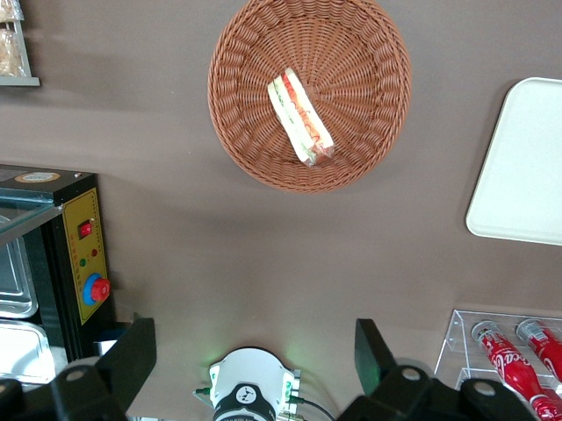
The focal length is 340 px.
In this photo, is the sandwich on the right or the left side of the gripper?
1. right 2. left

1

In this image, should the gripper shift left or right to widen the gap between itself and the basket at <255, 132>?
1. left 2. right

2

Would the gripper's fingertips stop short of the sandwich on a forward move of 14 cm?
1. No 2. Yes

2

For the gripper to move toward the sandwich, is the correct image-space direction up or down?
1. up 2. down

1

